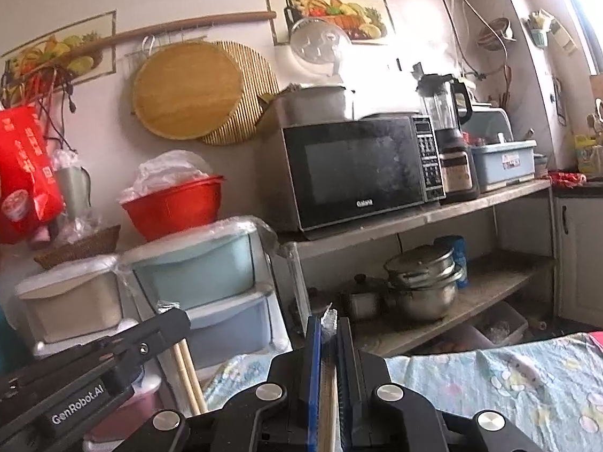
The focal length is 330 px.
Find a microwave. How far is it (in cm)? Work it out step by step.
Position in the image: (322, 174)
Opposite edges: (340, 121), (356, 219)
Size in the image = √((356 - 340)² + (219 - 121)²) = 99 px
Physical size ≈ 25.5 cm
Distance = focal length × physical size / size in the image = 330 × 25.5 / 99 = 85.0 cm
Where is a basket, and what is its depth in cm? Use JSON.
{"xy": [186, 206], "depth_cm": 70.8}
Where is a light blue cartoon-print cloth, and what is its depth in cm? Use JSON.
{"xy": [563, 391], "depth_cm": 34.9}
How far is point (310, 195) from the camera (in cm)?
77.3
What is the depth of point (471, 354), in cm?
52.4
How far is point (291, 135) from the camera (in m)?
0.738
